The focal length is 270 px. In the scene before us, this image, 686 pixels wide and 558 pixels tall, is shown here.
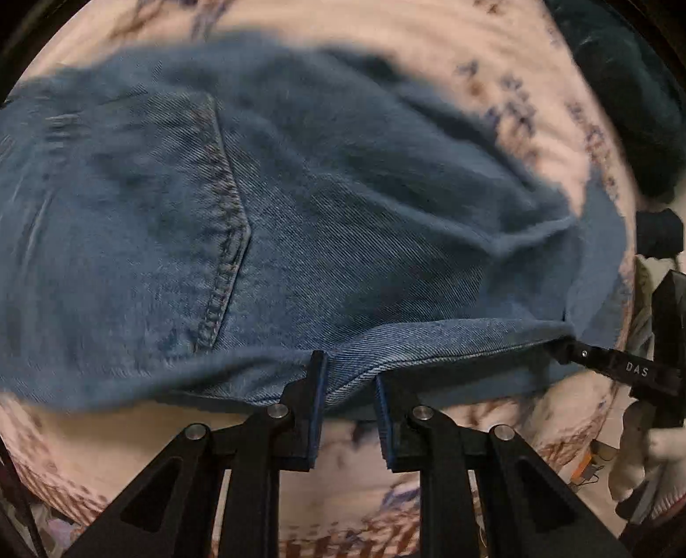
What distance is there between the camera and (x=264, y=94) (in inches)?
5.29

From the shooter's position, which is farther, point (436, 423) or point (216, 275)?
point (216, 275)

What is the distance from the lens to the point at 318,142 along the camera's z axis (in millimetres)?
151

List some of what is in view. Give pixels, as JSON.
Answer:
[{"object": "floral blanket", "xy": [500, 47]}, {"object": "dark teal cloth", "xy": [628, 100]}]

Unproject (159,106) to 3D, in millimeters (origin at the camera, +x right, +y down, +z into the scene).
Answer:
(-114, -109, 113)

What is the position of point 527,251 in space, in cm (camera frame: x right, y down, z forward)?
(14.8, -2.4, 18.0)

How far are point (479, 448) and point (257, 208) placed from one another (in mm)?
150

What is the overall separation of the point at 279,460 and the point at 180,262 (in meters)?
0.12

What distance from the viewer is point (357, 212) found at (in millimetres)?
154

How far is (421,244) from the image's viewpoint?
16.1 cm

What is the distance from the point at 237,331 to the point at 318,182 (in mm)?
96

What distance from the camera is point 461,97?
17.6 centimetres

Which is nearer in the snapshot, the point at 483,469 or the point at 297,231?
the point at 483,469

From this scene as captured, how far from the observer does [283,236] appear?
14.9 centimetres

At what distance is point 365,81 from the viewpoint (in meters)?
0.15

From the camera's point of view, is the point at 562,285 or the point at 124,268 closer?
the point at 124,268

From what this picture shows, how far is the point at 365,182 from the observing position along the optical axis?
0.15 metres
